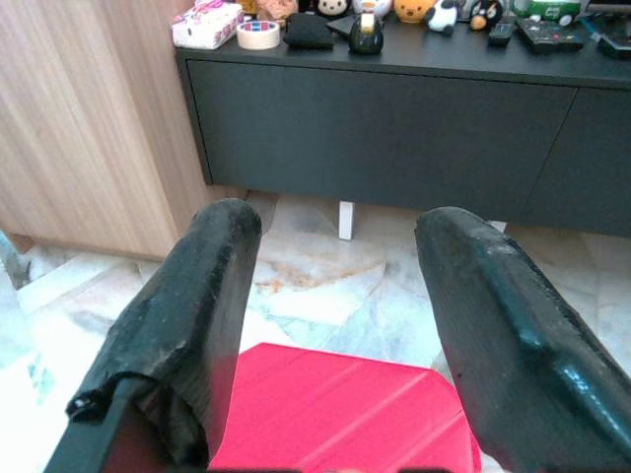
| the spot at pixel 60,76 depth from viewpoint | 74.4 cm |
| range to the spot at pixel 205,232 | 7.8 cm |
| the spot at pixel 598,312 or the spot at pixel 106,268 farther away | The spot at pixel 106,268 |
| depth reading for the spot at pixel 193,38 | 81.2 cm |
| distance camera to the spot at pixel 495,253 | 6.9 cm |
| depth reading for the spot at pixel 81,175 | 90.8 cm |
